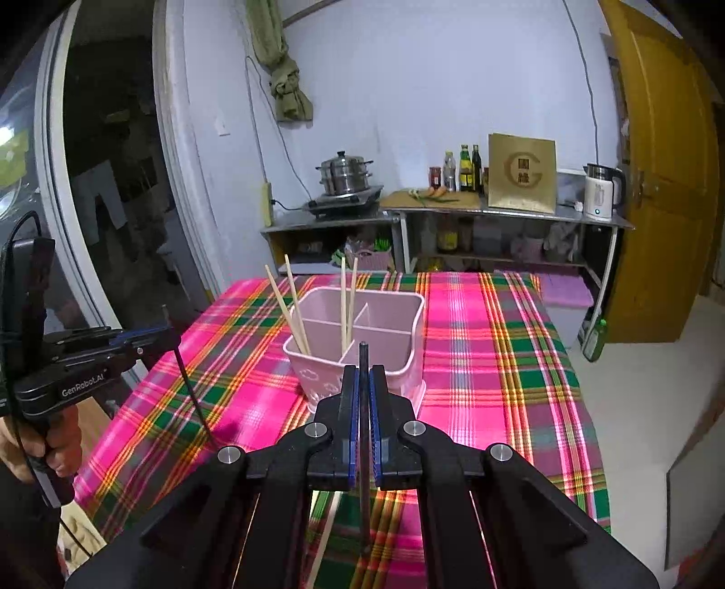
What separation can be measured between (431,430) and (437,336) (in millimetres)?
391

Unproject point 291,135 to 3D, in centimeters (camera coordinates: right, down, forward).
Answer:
(-44.3, -107.5, 150.3)

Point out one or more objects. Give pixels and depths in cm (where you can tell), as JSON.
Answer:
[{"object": "table", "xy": [498, 362], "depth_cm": 37.4}, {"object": "pink divided utensil holder", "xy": [357, 340]}, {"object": "steel counter", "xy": [498, 210], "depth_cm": 99.5}, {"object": "kettle", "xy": [600, 190]}]

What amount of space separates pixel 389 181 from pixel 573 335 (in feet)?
4.410

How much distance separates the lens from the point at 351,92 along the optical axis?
1270 millimetres

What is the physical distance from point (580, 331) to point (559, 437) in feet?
4.395

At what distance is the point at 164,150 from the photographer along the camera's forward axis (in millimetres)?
945

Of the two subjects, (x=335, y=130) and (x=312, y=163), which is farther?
(x=312, y=163)

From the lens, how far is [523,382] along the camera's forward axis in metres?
0.330

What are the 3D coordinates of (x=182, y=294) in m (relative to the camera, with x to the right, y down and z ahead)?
(-1.778, -0.099, 2.383)

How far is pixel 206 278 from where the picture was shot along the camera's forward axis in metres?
1.303

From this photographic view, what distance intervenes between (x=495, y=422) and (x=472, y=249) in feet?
4.273

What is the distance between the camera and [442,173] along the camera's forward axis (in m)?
1.364

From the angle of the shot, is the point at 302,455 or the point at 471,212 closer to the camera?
the point at 302,455

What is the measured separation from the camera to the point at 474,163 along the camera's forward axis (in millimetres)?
1250

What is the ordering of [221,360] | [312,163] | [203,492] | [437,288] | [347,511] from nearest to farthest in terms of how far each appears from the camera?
1. [203,492]
2. [347,511]
3. [221,360]
4. [437,288]
5. [312,163]

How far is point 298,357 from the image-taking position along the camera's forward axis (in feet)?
0.977

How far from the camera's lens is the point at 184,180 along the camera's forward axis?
3.220 ft
